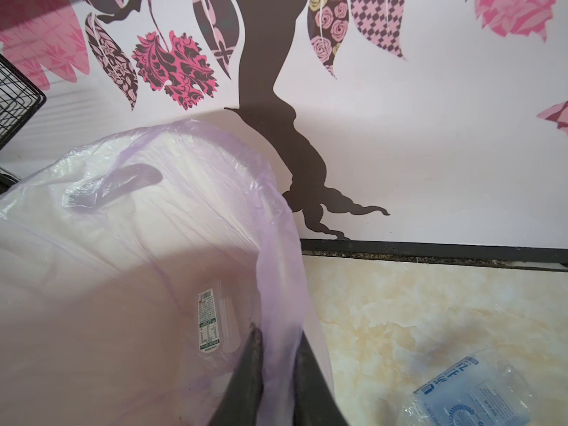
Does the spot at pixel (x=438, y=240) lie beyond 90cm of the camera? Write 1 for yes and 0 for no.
0

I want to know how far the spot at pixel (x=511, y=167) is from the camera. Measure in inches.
11.3in.

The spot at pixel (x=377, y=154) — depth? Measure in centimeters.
29.9cm.

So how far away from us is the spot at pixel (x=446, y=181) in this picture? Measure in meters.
0.316m.

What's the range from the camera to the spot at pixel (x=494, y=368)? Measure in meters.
0.263m.

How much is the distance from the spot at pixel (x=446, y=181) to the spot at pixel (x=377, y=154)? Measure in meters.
0.099m.

